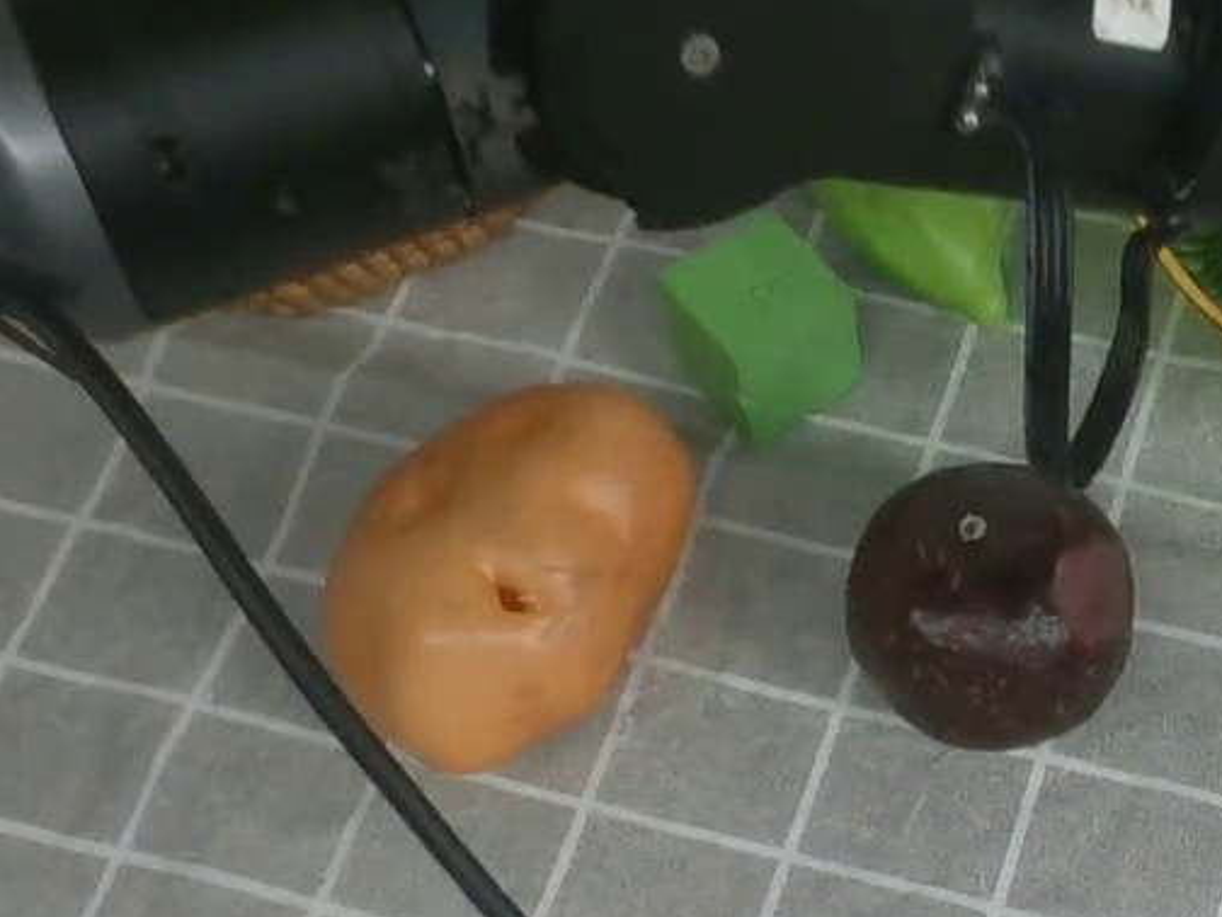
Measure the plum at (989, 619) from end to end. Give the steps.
Real size ≈ 6.2 cm
Endpoints: (989, 464), (989, 750)
Size in pixels = 750 - 464 = 286 px
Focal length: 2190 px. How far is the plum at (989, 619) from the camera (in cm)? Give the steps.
Depth = focal length * real size / size in pixels = 2190 * 6.2 / 286 = 47.5 cm
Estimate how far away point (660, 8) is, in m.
0.31
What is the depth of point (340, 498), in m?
0.54
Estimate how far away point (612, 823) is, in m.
0.49
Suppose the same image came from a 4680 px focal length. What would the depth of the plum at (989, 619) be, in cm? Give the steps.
Depth = focal length * real size / size in pixels = 4680 * 6.2 / 286 = 101.5 cm
